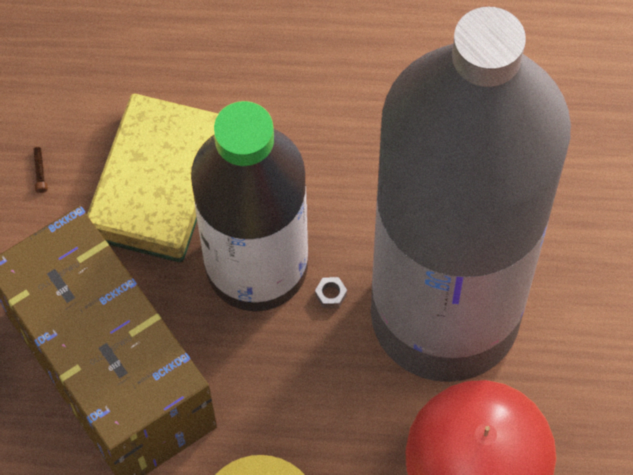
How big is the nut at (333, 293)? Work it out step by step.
Real size ≈ 1.8 cm
Opposite edges: (315, 293), (346, 293)
Size in pixels = 346 − 315 = 31 px
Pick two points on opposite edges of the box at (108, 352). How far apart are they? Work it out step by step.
Real size ≈ 14.7 cm
Opposite edges: (30, 235), (177, 453)
Size in pixels = √((177 − 30)² + (453 − 235)²) = 263 px
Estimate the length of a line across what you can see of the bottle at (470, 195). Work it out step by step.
Real size ≈ 8.6 cm
Opposite edges: (378, 171), (549, 216)
Size in pixels = √((549 − 378)² + (216 − 171)²) = 177 px
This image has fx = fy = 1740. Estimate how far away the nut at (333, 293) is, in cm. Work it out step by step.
Distance from the camera = focal length × real size / size in pixels = 1740 × 1.8 / 31 = 101.0 cm
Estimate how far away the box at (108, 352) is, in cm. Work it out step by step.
Distance from the camera = focal length × real size / size in pixels = 1740 × 14.7 / 263 = 97.3 cm
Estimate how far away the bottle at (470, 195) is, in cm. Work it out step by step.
Distance from the camera = focal length × real size / size in pixels = 1740 × 8.6 / 177 = 84.5 cm
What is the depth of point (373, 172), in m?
1.058
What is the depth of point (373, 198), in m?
1.051
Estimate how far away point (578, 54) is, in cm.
109.1
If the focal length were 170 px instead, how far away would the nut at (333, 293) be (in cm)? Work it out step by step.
Distance from the camera = focal length × real size / size in pixels = 170 × 1.8 / 31 = 9.9 cm
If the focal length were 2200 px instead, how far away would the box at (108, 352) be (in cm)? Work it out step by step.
Distance from the camera = focal length × real size / size in pixels = 2200 × 14.7 / 263 = 123.0 cm
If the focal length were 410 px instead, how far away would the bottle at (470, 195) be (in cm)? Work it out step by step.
Distance from the camera = focal length × real size / size in pixels = 410 × 8.6 / 177 = 19.9 cm
